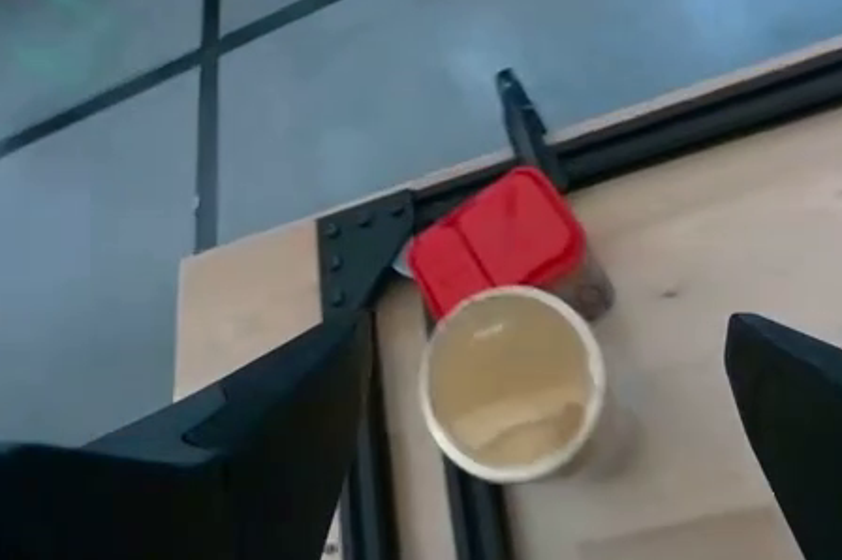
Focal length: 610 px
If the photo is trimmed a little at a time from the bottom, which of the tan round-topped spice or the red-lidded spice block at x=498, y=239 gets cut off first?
The tan round-topped spice.

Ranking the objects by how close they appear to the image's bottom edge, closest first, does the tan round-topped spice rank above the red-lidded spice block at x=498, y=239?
Yes.

